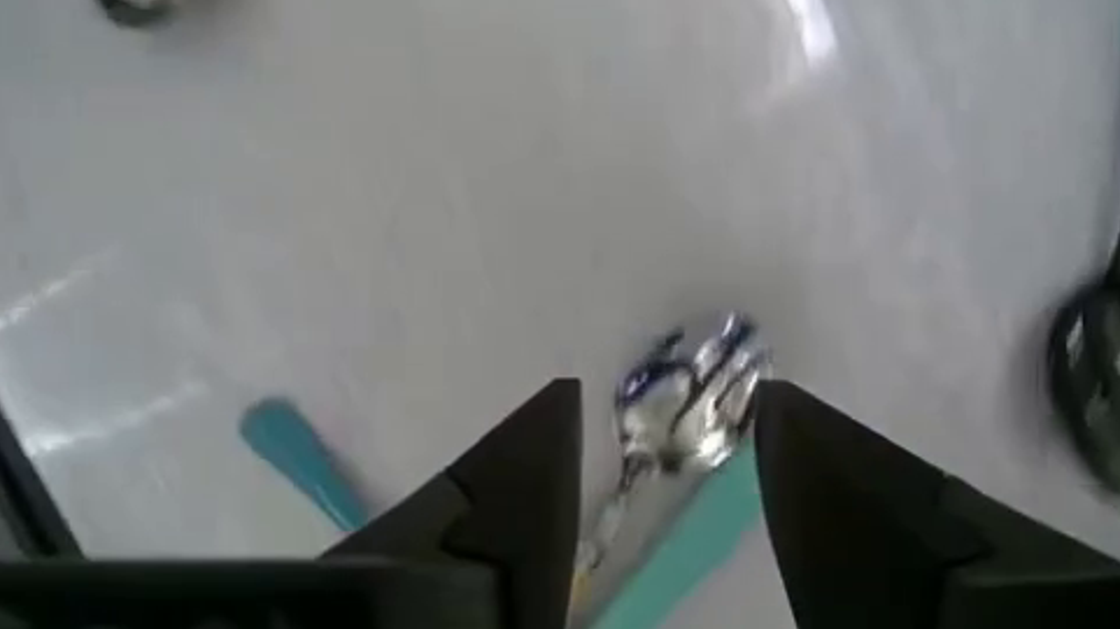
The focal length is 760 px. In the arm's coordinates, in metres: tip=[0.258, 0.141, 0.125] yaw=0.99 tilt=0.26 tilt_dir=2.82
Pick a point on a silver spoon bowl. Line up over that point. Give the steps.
Silver spoon bowl: at (688, 385)
Spot straight below the gripper: (661, 297)
Offset right in the picture ≈ 0.009 m
Offset up in the picture ≈ -0.029 m
Picture right, in the arm's axes = (cos(yaw), sin(yaw)) = (cos(0.99), sin(0.99)) = (0.549, 0.836)
Picture up, in the arm's axes = (-sin(yaw), cos(yaw)) = (-0.836, 0.549)
Move = offset right * picture right + offset up * picture up = 0.009 * (0.549, 0.836) + (-0.029) * (-0.836, 0.549) = (0.029, -0.008) m
Goal = tip + move = (0.258, 0.141) + (0.029, -0.008) = (0.287, 0.133) m
Distance to move = sqrt(0.029^2 + (-0.008)^2) = 0.030 m
Lined up before moving (within 0.02 m)? 0.030 >= 0.02, so no
